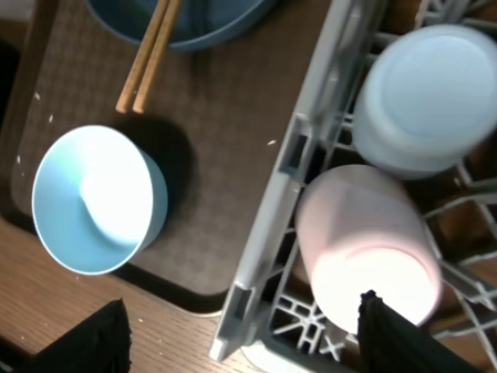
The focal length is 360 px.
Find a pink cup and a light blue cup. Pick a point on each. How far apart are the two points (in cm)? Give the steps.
Pink cup: pixel (366, 237), depth: about 16.5 cm
Light blue cup: pixel (433, 93), depth: about 15.1 cm
Gap across the image: about 6.7 cm
Depth gap = 16.5 - 15.1 = 1.4 cm
Total distance = sqrt(gap across the image^2 + depth gap^2) = sqrt(6.7^2 + 1.4^2) = 6.8 cm
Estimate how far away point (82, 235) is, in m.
0.329
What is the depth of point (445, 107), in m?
0.149
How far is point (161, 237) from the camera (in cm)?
31.6
